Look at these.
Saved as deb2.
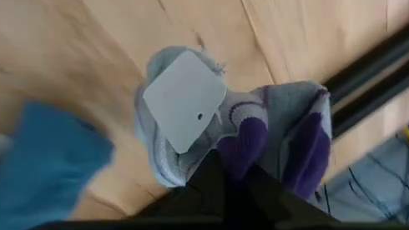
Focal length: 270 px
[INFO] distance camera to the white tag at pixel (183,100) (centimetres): 10.5
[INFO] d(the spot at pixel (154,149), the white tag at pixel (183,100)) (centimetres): 2.5
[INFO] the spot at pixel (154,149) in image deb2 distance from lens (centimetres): 11.2
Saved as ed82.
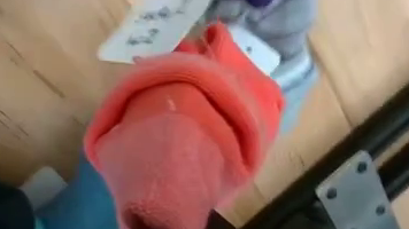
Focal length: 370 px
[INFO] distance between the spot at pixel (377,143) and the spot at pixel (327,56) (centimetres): 8.5
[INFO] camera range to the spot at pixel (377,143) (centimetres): 30.2
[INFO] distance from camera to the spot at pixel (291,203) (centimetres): 28.2
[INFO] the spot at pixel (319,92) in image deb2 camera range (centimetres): 9.5
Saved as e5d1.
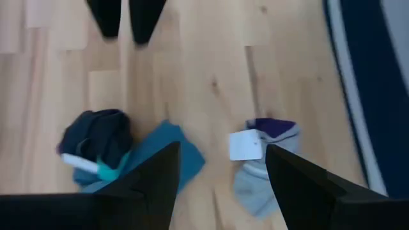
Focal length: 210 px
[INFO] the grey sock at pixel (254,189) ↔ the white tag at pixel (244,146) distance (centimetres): 5.2
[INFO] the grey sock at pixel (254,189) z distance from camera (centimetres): 24.4
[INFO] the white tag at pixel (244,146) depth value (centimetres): 25.6
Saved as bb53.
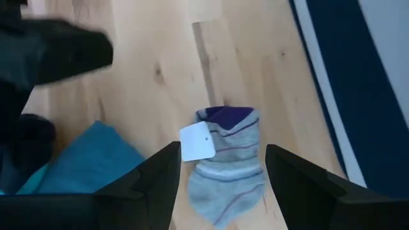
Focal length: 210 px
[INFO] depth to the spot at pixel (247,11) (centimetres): 26.4
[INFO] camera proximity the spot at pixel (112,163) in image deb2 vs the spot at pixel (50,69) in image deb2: spot at pixel (50,69) in image deb2
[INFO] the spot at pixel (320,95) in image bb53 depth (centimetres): 25.2
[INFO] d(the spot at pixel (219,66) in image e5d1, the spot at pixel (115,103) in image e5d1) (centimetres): 15.3
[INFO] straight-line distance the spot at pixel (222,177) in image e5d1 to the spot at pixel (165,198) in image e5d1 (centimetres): 20.3
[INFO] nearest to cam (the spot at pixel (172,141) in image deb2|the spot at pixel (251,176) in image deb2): spot at pixel (251,176) in image deb2
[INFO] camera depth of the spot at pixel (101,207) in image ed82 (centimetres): 17.5
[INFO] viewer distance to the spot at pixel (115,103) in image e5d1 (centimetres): 28.3
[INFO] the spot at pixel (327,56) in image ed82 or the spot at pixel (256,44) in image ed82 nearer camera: spot at pixel (256,44) in image ed82
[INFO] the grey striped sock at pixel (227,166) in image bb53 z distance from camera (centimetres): 19.8
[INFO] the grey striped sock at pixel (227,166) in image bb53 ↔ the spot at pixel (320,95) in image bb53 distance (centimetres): 15.0
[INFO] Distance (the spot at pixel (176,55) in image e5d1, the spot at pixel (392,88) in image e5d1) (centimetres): 26.0
